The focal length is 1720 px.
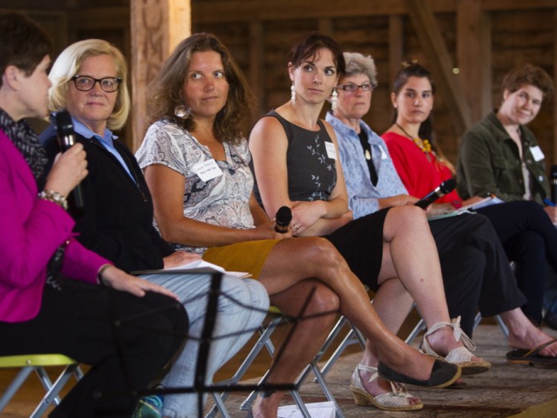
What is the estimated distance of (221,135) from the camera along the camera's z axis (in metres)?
5.68

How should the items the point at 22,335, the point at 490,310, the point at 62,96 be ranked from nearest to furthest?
the point at 22,335, the point at 62,96, the point at 490,310

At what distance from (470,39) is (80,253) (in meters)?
9.16

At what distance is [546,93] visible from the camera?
8.67 meters

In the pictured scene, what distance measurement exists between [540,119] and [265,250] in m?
8.48

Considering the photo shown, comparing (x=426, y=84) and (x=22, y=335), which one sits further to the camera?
(x=426, y=84)

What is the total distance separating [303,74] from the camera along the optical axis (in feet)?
20.8

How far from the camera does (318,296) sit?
483cm

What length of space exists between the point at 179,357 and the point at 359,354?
3.92m

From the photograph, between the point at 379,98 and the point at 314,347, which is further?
the point at 379,98

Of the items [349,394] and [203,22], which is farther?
[203,22]

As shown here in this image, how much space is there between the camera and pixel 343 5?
13760mm

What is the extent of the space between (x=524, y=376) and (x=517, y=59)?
21.5 ft

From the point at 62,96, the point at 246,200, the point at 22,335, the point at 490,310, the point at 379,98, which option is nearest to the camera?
the point at 22,335

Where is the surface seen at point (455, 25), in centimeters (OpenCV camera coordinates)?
(137, -142, 1330)

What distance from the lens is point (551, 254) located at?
25.4 ft

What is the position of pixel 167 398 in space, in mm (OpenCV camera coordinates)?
(-264, 450, 4080)

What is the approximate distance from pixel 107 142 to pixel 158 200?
1.48 feet

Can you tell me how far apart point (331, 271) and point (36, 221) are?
53.1 inches

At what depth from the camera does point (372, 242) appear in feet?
18.7

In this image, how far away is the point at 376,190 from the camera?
7064mm

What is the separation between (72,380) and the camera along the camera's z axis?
7.49m

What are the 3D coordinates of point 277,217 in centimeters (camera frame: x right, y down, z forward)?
(0, 3, 525)
